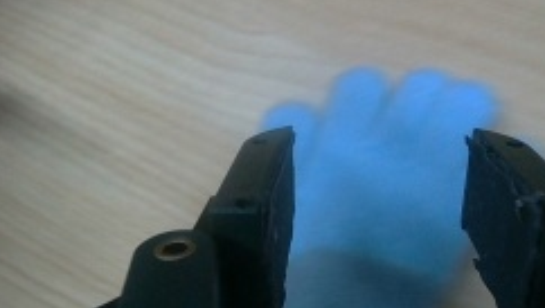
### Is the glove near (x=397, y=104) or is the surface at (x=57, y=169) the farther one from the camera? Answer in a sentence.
Depth comparison of the glove near (x=397, y=104) and the surface at (x=57, y=169): the farther is the surface at (x=57, y=169).

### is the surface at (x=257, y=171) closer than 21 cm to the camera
yes

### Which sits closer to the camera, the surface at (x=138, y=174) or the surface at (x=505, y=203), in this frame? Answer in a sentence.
When the surface at (x=138, y=174) and the surface at (x=505, y=203) are compared by distance to the camera, the closer is the surface at (x=505, y=203).

